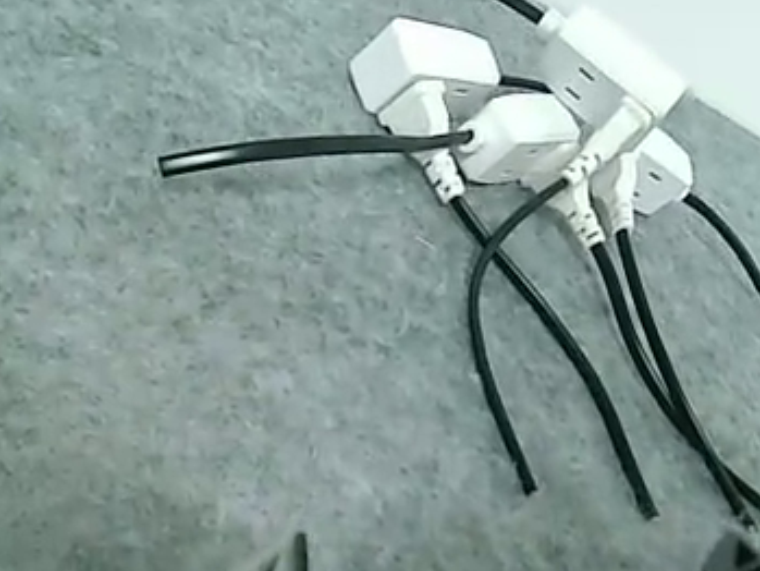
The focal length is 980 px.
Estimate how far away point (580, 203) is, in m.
0.373
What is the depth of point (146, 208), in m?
0.259
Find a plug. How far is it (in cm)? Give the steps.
Location: (412, 53)
Edges: (349, 65), (497, 69)
Size in the image = sqrt((497 - 349)**2 + (69 - 65)**2) = 148 px
True size ~ 5.4 cm
Distance = focal length * true size / size in the image = 980 * 5.4 / 148 = 35.8 cm
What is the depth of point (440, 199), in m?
0.345
